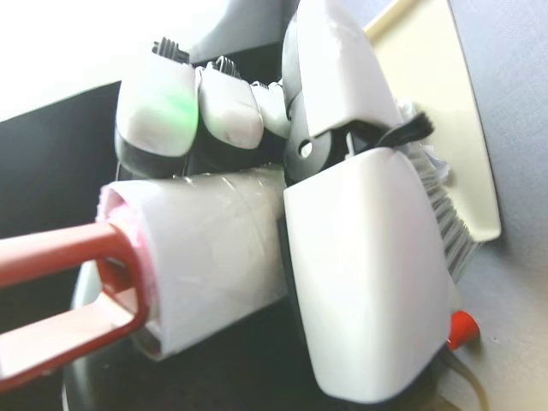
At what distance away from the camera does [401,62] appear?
10.03 inches

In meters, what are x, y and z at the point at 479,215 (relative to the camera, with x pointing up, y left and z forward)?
(0.009, -0.166, 0.238)

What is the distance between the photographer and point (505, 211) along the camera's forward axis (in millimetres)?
214

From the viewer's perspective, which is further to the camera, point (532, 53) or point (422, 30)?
point (422, 30)

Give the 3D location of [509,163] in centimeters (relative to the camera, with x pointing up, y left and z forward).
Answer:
(4.4, -16.0, 19.7)

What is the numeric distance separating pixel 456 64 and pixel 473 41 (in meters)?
0.02

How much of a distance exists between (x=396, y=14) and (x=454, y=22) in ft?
0.21

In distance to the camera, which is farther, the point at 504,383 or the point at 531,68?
the point at 504,383

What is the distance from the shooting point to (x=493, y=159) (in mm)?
208

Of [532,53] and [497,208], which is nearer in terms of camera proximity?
[532,53]

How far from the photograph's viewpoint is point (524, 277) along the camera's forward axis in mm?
218

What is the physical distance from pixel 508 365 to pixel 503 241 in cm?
14.2

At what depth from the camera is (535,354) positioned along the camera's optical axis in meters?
0.23

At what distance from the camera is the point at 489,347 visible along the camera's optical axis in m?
0.29

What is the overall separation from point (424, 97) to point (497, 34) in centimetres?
7.6

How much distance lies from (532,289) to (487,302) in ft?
0.19

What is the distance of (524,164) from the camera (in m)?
0.19

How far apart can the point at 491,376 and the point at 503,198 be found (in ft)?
0.72

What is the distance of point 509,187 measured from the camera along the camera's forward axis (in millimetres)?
203

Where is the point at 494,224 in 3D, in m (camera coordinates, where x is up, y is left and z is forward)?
(0.001, -0.171, 0.227)

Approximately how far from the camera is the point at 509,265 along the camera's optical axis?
22.8 cm
